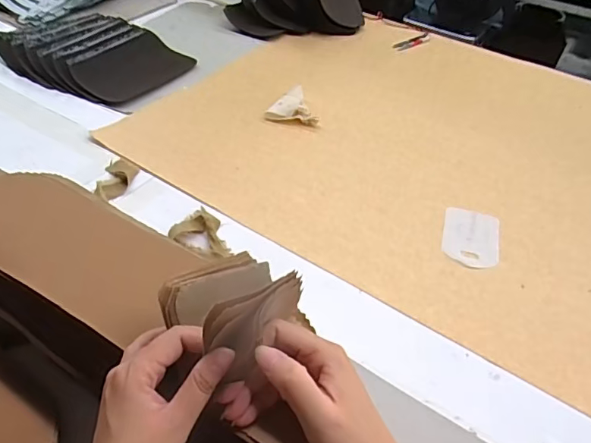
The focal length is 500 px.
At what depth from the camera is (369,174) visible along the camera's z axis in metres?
0.78

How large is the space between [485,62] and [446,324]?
0.68 metres

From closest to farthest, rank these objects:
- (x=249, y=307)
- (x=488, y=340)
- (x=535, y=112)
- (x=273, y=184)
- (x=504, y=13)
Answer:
(x=249, y=307)
(x=488, y=340)
(x=273, y=184)
(x=535, y=112)
(x=504, y=13)

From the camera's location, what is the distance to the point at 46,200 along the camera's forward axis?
0.48 meters

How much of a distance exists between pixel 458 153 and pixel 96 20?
0.77 m

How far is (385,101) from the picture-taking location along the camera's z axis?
94.3cm

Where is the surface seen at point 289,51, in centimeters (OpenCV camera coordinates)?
(-1.4, -36.3, 106.6)

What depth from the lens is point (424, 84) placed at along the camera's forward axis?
0.98 meters

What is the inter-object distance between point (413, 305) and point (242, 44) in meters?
0.73

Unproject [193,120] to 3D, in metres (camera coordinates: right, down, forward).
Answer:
(-0.174, -0.173, 0.841)

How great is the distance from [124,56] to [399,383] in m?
0.78

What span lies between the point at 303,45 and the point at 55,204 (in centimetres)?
76.4

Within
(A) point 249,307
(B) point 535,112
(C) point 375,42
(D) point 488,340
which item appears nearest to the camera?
(A) point 249,307

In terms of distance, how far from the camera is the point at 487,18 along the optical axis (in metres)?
1.78

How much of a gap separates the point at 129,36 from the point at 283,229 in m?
0.58

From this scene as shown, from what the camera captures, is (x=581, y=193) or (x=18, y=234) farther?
(x=581, y=193)

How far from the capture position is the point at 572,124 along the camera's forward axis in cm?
90.3

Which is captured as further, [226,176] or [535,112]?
[535,112]

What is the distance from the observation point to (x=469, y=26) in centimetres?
179.5

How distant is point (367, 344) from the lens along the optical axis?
1.804ft

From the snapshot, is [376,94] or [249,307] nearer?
[249,307]

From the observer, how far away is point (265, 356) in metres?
0.31

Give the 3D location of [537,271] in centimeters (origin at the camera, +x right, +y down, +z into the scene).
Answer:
(30.9, 6.4, 65.8)
